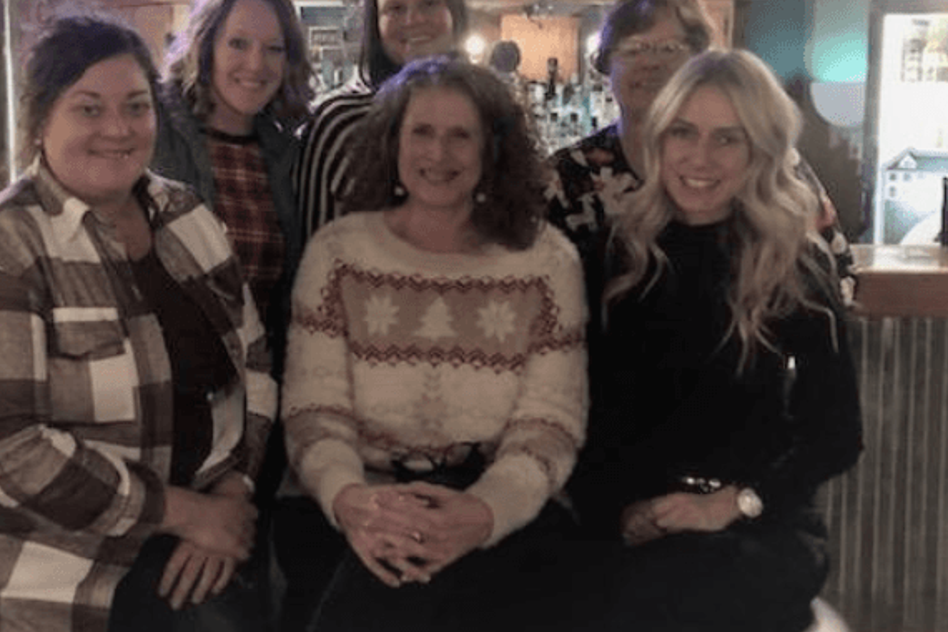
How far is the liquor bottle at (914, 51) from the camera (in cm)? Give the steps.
Endpoints: (914, 20), (912, 82)
Actual span ~ 25.1 cm
Apparent span = sqrt((914 - 912)**2 + (82 - 20)**2) = 62 px
Focal length ~ 1500 px
Depth = focal length * actual span / apparent span = 1500 * 25.1 / 62 = 607.3 cm
